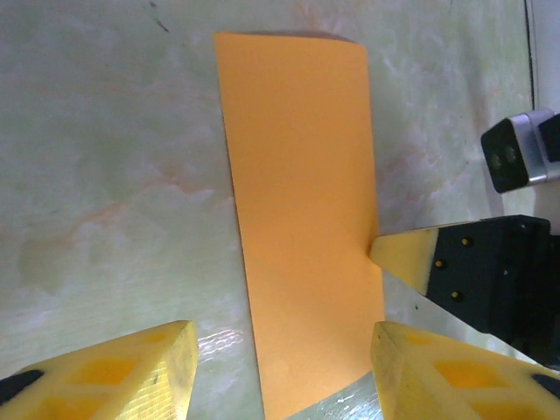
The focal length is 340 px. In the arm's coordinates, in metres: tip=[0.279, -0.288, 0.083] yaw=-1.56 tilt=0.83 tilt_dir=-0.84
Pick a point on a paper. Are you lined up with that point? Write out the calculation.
Paper: pixel (302, 219)
Going straight down, the gripper lands at: (184, 276)
Error right in the image ≈ 0.066 m
Error up in the image ≈ 0.024 m
Image right, in the arm's axes = (cos(yaw), sin(yaw)) = (cos(-1.56), sin(-1.56)) = (0.011, -1.000)
Image up, in the arm's axes = (-sin(yaw), cos(yaw)) = (1.000, 0.011)
Move = error right · image right + error up · image up = 0.066 · (0.011, -1.000) + 0.024 · (1.000, 0.011) = (0.025, -0.066) m
Goal = tip + move = (0.279, -0.288) + (0.025, -0.066) = (0.304, -0.354) m
Distance to move = √(0.025² + (-0.066)²) = 0.071 m
Lined up (within 0.02 m)? 0.071 ≥ 0.02, so no
